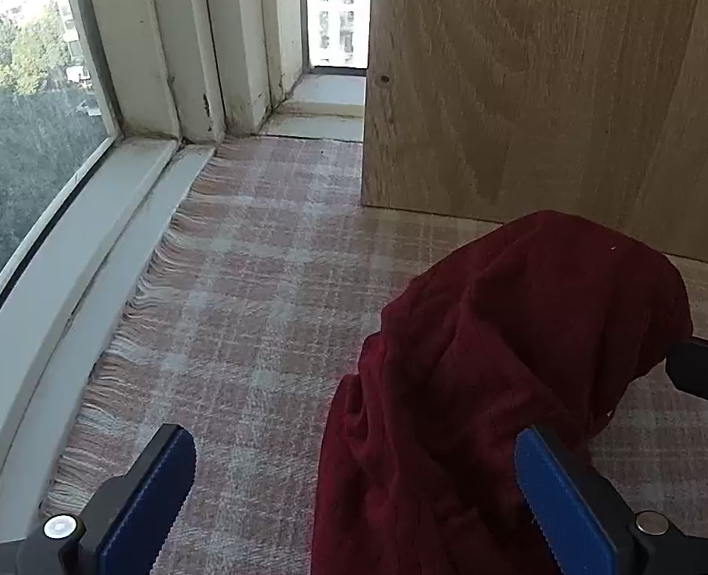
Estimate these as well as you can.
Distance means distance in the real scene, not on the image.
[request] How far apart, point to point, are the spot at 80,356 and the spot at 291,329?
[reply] Roughly 11.6 centimeters
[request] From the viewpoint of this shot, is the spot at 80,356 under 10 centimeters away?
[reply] No
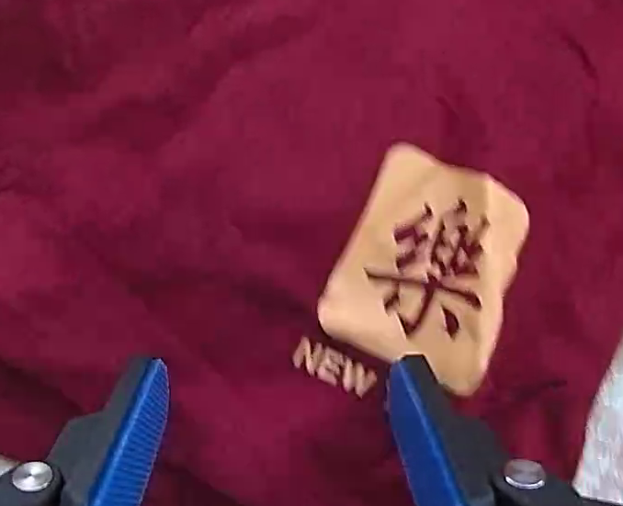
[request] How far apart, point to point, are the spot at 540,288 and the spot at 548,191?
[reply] Roughly 2.9 centimeters
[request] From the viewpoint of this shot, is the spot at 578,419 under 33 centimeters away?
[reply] Yes
